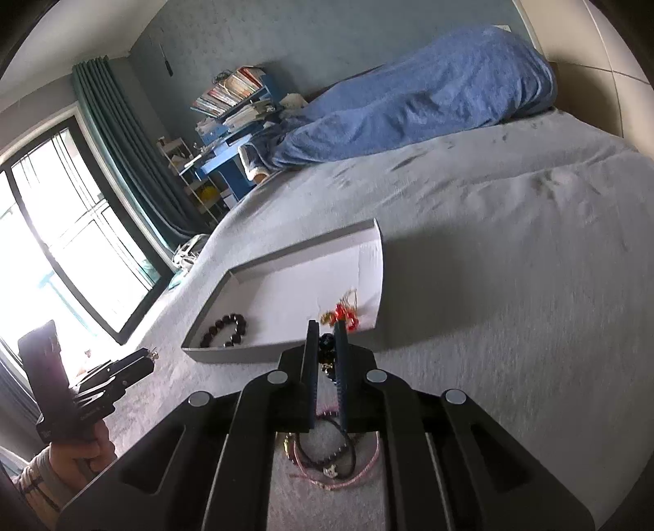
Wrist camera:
Operator: Which has the larger distance to the camera, point (294, 63) or point (406, 183)? Format: JSON
Robot: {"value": "point (294, 63)"}
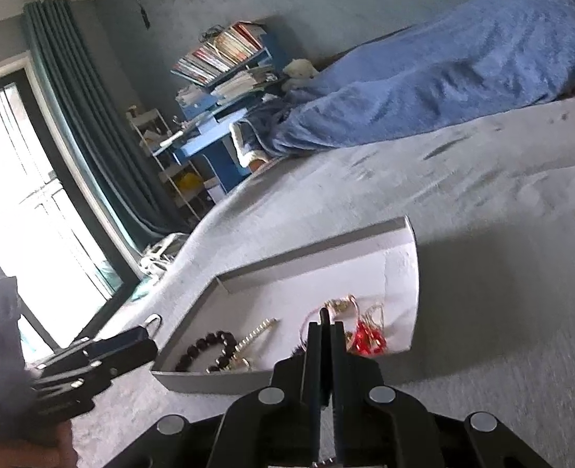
Operator: Which has the larger distance to the camera, point (520, 39) or point (80, 96)? Format: JSON
Robot: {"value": "point (80, 96)"}
